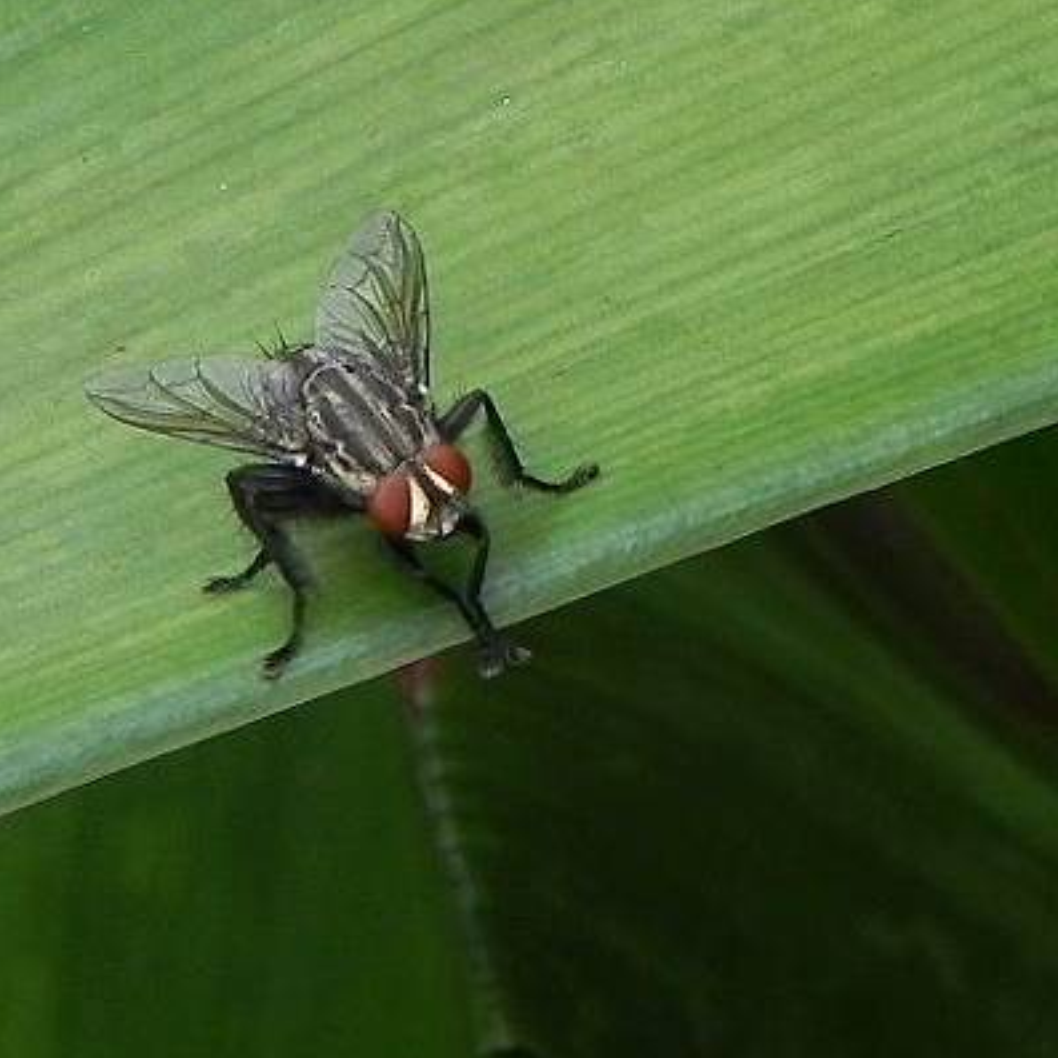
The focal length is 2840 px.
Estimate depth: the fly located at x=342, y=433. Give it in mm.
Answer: Looks like 83 mm.
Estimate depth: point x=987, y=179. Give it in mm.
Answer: Looks like 67 mm.
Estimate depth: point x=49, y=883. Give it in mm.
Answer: Looks like 92 mm.
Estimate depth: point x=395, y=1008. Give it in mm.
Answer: Looks like 94 mm.
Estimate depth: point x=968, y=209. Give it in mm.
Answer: Looks like 67 mm.
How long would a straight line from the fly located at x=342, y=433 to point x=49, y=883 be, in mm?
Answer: My estimate is 20 mm.
